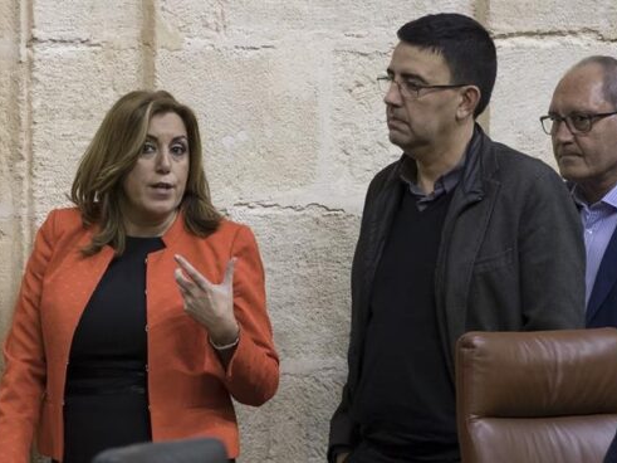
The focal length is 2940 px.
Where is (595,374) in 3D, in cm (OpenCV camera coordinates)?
(60, 30, 621)

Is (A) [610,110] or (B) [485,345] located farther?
(A) [610,110]

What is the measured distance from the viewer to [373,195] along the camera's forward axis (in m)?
7.22

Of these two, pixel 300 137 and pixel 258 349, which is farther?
pixel 300 137

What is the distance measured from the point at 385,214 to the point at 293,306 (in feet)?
3.44

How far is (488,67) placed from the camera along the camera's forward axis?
710cm

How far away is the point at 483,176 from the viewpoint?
6.83 meters

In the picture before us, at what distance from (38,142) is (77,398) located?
111 cm

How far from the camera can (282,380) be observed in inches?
316

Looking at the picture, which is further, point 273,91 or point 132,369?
point 273,91

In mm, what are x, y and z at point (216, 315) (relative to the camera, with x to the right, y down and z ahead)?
(-203, 185, 6501)

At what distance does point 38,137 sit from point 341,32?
961 millimetres

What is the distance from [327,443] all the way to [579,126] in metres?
1.23

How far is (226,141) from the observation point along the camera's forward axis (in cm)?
796

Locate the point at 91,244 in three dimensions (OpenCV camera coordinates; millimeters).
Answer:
(-515, 31, 6960)

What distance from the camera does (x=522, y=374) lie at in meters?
6.08

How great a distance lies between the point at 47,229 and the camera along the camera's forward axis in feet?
23.4

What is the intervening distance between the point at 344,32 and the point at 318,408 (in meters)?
1.04

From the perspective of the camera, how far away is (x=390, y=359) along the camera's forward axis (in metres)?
6.74

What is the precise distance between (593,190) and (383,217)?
0.64 meters

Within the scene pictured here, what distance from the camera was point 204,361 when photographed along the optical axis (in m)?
6.80
